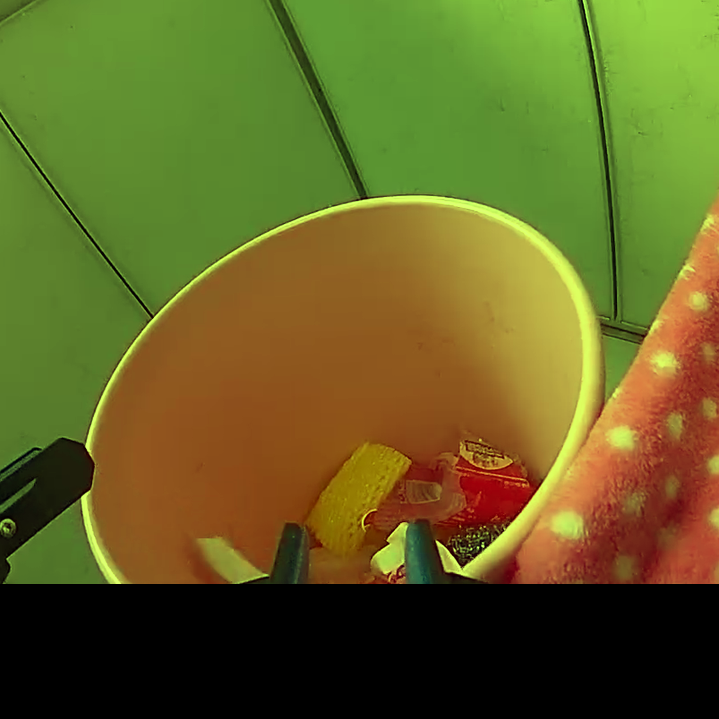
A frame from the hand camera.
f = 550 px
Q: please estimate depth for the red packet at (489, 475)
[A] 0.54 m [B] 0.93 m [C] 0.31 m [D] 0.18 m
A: C
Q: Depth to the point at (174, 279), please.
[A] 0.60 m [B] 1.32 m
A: A
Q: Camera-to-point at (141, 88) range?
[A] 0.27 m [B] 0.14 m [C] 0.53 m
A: C
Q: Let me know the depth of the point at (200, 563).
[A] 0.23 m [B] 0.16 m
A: A
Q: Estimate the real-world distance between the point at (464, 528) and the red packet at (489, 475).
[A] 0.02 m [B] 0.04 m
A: B
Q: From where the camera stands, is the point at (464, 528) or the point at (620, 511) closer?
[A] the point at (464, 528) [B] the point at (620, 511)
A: B
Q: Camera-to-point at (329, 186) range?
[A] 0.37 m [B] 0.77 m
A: B
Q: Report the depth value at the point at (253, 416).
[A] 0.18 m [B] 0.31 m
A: B
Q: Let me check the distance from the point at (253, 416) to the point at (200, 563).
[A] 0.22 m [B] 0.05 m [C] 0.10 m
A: C
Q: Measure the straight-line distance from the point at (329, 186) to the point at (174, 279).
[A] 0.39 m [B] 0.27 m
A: B
